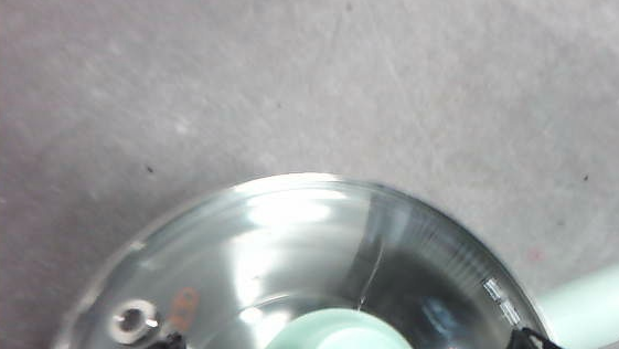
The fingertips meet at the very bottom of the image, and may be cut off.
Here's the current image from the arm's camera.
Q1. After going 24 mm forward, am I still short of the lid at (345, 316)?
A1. nope

